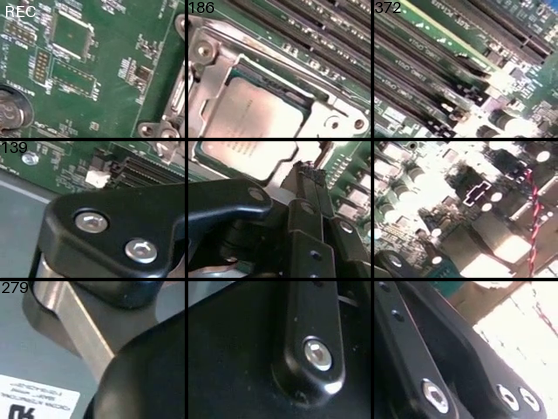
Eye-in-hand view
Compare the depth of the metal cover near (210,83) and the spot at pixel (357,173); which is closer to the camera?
the metal cover near (210,83)
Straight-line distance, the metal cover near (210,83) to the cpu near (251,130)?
2.9 centimeters
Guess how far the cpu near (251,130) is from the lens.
17.0 centimeters
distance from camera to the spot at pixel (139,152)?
18.6 centimeters
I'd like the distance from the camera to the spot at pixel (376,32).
15.2 centimeters
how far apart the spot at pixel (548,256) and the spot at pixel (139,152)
22.3 centimeters
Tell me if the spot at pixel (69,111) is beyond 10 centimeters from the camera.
yep
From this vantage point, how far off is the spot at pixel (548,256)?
17.8 centimeters
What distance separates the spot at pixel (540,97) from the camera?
16.9 centimeters
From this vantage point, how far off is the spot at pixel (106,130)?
18.0 centimeters
